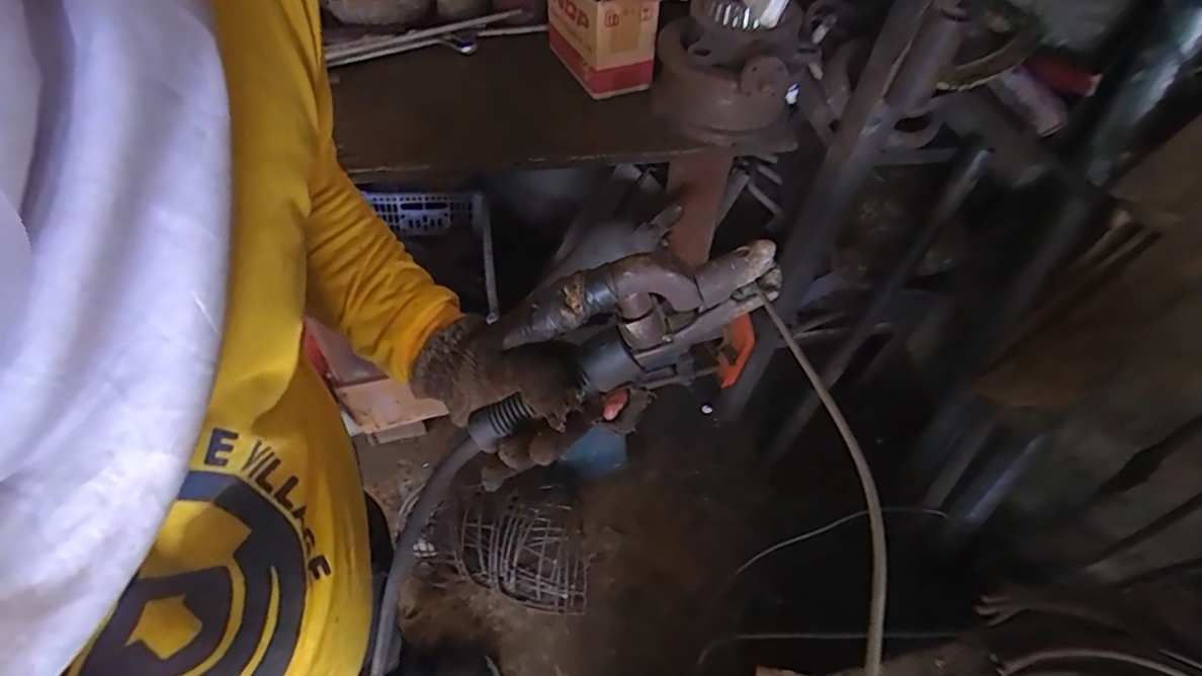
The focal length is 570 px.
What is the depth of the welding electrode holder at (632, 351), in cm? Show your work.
Edges: (476, 411), (759, 305)
Real span ≈ 18.7 cm
Span in pixels = √((759 - 476)² + (411 - 305)²) = 302 px
Depth = focal length · real span / span in pixels = 570 · 18.7 / 302 = 35.3 cm
